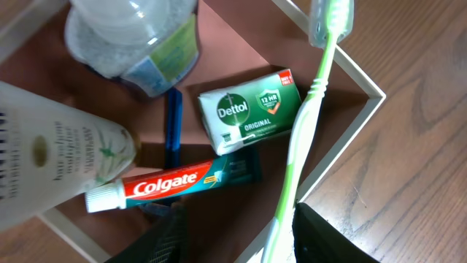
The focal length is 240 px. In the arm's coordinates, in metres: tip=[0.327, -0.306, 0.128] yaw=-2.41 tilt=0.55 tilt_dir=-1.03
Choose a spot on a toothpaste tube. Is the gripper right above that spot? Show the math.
Toothpaste tube: pixel (230, 170)
Going straight down, the gripper lands at: (220, 181)
Offset right in the image ≈ 0.009 m
Offset up in the image ≈ 0.009 m
Image right, in the arm's axes = (cos(yaw), sin(yaw)) = (cos(-2.41), sin(-2.41)) = (-0.744, -0.668)
Image up, in the arm's axes = (-sin(yaw), cos(yaw)) = (0.668, -0.744)
Move = offset right × image right + offset up × image up = 0.009 × (-0.744, -0.668) + 0.009 × (0.668, -0.744) = (-0.001, -0.013) m
New position = tip + move = (0.327, -0.306) + (-0.001, -0.013) = (0.326, -0.319) m
Distance to move = √((-0.001)² + (-0.013)²) = 0.013 m
Lined up (within 0.02 m)? 0.013 < 0.02, so yes
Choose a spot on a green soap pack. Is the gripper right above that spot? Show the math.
Green soap pack: pixel (249, 109)
Going straight down, the gripper lands at: (220, 181)
Offset right in the image ≈ 0.024 m
Offset up in the image ≈ 0.061 m
Image right, in the arm's axes = (cos(yaw), sin(yaw)) = (cos(-2.41), sin(-2.41)) = (-0.744, -0.668)
Image up, in the arm's axes = (-sin(yaw), cos(yaw)) = (0.668, -0.744)
Move = offset right × image right + offset up × image up = 0.024 × (-0.744, -0.668) + 0.061 × (0.668, -0.744) = (0.023, -0.061) m
New position = tip + move = (0.327, -0.306) + (0.023, -0.061) = (0.350, -0.367) m
Distance to move = √(0.023² + (-0.061)²) = 0.065 m
Lined up (within 0.02 m)? 0.065 ≥ 0.02, so no
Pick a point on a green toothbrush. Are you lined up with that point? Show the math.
Green toothbrush: pixel (331, 19)
Going straight down, the gripper lands at: (220, 181)
Offset right in the image ≈ 0.056 m
Offset up in the image ≈ 0.098 m
Image right, in the arm's axes = (cos(yaw), sin(yaw)) = (cos(-2.41), sin(-2.41)) = (-0.744, -0.668)
Image up, in the arm's axes = (-sin(yaw), cos(yaw)) = (0.668, -0.744)
Move = offset right × image right + offset up × image up = 0.056 × (-0.744, -0.668) + 0.098 × (0.668, -0.744) = (0.024, -0.110) m
New position = tip + move = (0.327, -0.306) + (0.024, -0.110) = (0.351, -0.416) m
Distance to move = √(0.024² + (-0.110)²) = 0.113 m
Lined up (within 0.02 m)? 0.113 ≥ 0.02, so no
